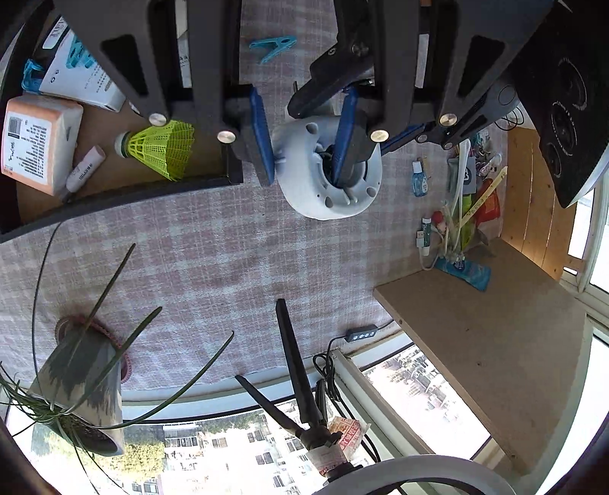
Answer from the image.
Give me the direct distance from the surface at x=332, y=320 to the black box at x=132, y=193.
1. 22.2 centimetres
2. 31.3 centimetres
2
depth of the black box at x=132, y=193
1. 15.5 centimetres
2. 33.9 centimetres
1
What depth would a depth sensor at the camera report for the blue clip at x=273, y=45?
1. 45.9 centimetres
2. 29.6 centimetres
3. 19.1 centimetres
3
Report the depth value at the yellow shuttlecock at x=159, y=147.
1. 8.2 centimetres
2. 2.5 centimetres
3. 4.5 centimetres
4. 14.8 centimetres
4
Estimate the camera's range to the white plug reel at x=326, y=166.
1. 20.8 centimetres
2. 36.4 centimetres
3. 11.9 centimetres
3
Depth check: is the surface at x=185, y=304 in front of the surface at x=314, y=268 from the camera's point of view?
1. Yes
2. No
1
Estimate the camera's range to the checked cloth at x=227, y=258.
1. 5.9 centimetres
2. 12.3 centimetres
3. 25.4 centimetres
3
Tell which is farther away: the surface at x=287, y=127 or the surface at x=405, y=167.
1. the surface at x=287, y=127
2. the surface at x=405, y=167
2
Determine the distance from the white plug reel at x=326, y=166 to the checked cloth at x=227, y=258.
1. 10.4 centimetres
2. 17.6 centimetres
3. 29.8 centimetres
2
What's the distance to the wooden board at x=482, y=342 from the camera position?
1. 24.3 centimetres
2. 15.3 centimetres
1
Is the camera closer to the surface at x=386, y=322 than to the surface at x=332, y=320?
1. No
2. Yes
1
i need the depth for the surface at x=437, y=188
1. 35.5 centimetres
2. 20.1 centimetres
1
